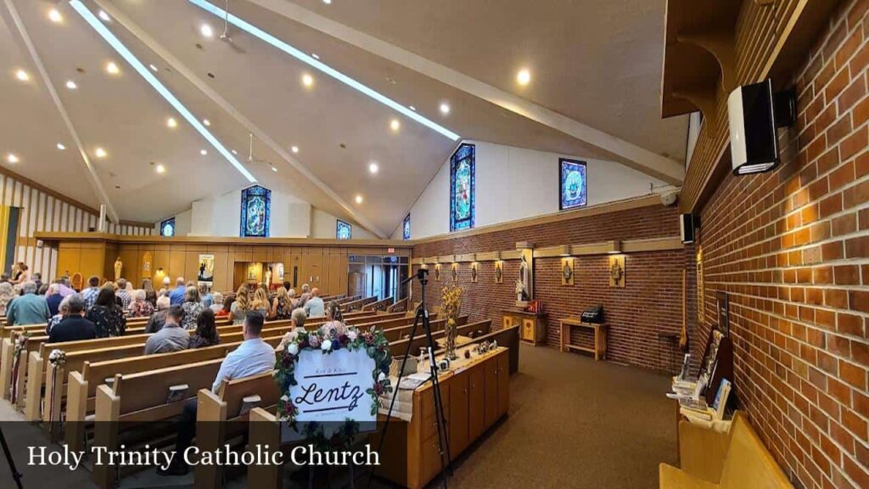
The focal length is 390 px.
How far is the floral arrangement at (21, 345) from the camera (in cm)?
427.7
